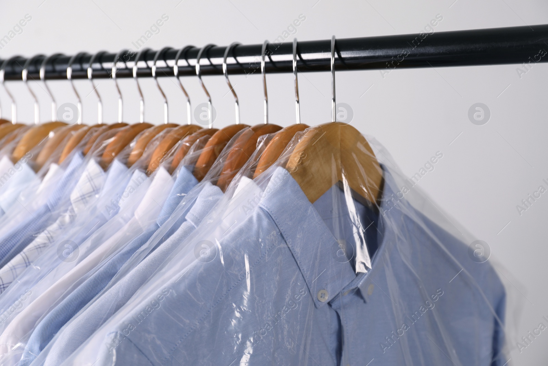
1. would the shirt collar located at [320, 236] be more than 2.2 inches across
Yep
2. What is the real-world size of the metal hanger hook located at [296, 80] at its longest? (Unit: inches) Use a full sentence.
The longest measurement of the metal hanger hook located at [296, 80] is around 3.5 inches.
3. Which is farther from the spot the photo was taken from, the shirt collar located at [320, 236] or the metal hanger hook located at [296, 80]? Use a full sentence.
Given the shirt collar located at [320, 236] and the metal hanger hook located at [296, 80], the farther one from the lens is the metal hanger hook.
